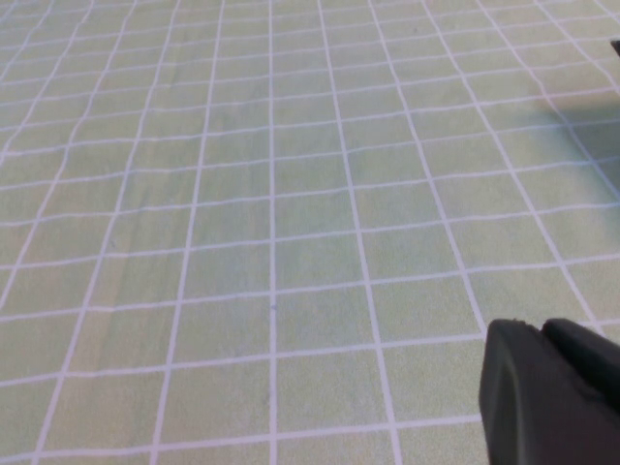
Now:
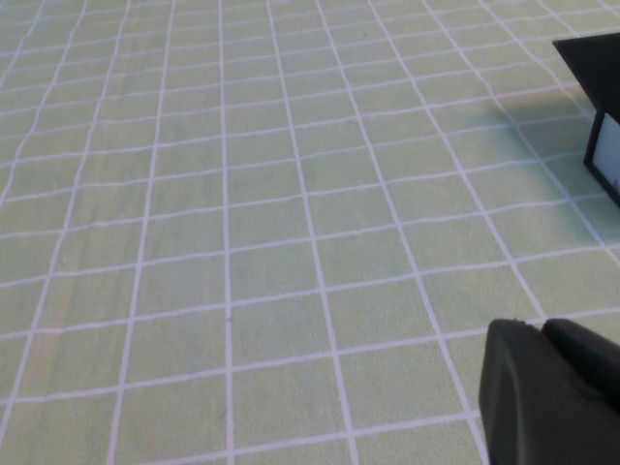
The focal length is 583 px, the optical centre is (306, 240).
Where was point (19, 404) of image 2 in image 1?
[70, 378]
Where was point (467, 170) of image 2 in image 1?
[517, 169]
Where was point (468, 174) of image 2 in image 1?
[518, 174]
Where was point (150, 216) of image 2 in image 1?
[198, 203]
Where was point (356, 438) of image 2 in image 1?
[399, 430]
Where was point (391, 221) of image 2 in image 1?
[438, 217]
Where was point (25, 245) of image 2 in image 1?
[78, 226]
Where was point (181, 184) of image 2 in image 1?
[229, 173]
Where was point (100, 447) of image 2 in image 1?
[147, 423]
